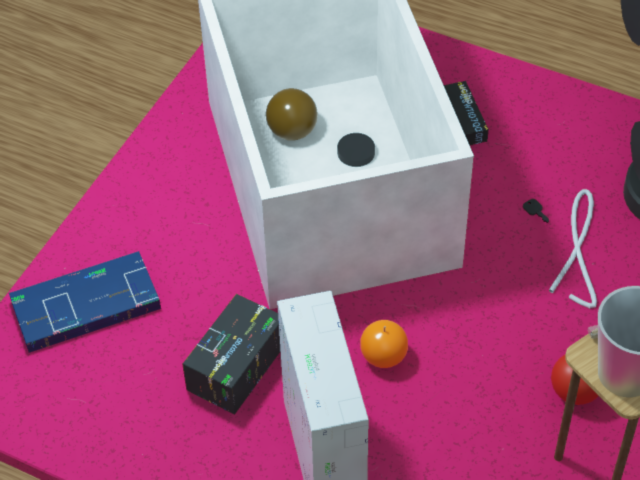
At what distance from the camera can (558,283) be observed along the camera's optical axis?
1.922 metres

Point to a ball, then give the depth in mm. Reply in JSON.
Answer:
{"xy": [291, 114], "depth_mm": 2031}

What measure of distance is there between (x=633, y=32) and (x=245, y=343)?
731 millimetres

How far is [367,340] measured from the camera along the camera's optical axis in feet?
5.969

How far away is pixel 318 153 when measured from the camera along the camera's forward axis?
2070 mm

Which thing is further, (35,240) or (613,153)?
(35,240)

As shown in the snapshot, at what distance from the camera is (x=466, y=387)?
72.05 inches

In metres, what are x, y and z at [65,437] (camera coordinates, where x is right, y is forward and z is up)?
(-0.308, 1.794, -0.239)

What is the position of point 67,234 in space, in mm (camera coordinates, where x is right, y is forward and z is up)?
(-339, 1990, 7)

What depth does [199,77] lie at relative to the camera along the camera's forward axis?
7.119 ft

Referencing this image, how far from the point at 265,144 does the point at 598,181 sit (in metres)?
0.464

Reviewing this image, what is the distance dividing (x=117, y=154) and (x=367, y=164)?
35.1 cm

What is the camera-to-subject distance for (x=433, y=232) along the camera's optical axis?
6.137 ft

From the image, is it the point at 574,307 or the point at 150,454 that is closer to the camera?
the point at 150,454

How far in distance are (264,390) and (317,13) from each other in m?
0.543

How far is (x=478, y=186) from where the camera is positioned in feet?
6.666

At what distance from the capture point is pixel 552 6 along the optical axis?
3.427m

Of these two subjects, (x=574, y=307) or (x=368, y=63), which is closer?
(x=574, y=307)
